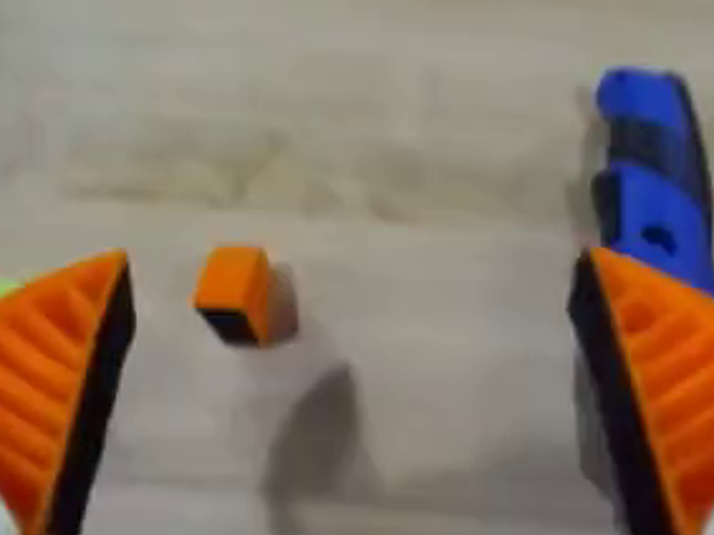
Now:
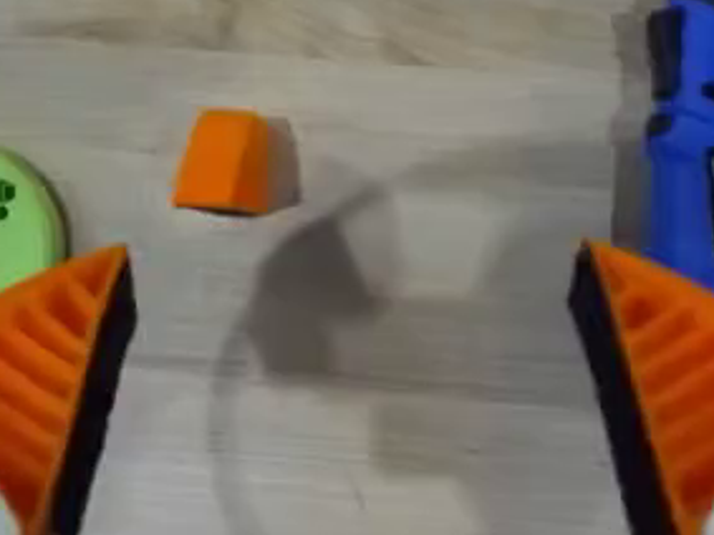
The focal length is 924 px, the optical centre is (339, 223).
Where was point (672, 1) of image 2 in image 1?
[610, 166]
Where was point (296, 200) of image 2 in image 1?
[295, 332]
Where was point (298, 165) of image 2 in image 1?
[298, 301]
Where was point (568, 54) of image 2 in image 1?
[528, 214]
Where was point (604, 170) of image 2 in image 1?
[565, 311]
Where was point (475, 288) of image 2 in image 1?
[456, 415]
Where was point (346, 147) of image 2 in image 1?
[340, 291]
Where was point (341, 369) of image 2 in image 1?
[334, 492]
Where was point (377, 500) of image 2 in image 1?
out of view
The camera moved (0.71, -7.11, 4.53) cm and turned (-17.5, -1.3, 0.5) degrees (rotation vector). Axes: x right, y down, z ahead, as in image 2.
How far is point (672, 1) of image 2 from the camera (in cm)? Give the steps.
Same point in image 1: (610, 166)
Lens distortion: small
Corrected for the turn = (610, 166) rotated by (17.5, 1.3, -0.5) degrees = (651, -137)
Shift in y = -137 - 1 = -138 px
Pixels from centre = -137 - 223 = -360 px
Depth = (focal length * move down - pixels from centre * move ahead) / shift = (924 * (-7.11) - (-360) * 4.53) / (-138) = (-6569.64 - (-1630.8)) / (-138) = -4938.84 / (-138) = 35.8 cm
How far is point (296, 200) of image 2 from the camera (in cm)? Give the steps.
Same point in image 1: (295, 332)
Lens distortion: small
Corrected for the turn = (295, 332) rotated by (17.5, 1.3, -0.5) degrees = (316, 48)
Shift in y = 48 - 200 = -152 px
Pixels from centre = 48 - 223 = -175 px
Depth = (focal length * move down - pixels from centre * move ahead) / shift = (924 * (-7.11) - (-175) * 4.53) / (-152) = (-6569.64 - (-792.75)) / (-152) = -5776.89 / (-152) = 38.0 cm
